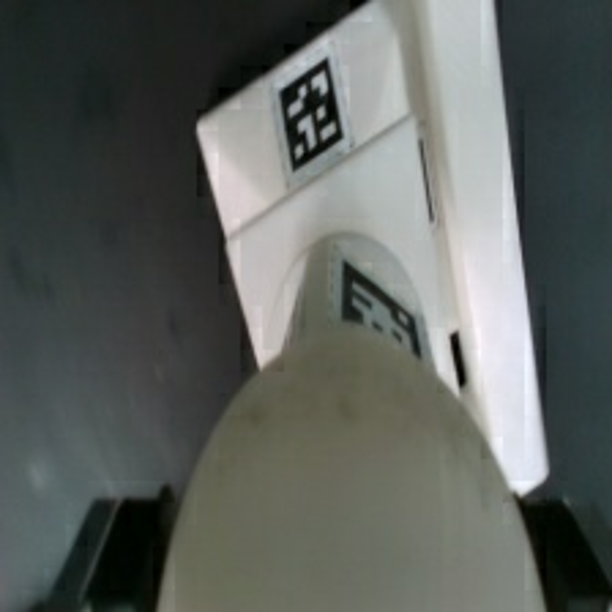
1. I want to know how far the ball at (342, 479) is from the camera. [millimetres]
Its depth is about 62 millimetres.
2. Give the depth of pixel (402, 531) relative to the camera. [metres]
Looks like 0.060 metres.
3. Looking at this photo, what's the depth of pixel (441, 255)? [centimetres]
Looks like 17.8 centimetres.
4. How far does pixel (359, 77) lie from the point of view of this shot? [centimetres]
15.8 centimetres from the camera.
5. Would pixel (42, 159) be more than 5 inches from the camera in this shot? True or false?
True
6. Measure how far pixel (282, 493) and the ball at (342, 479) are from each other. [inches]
About 0.3 inches, straight-line.
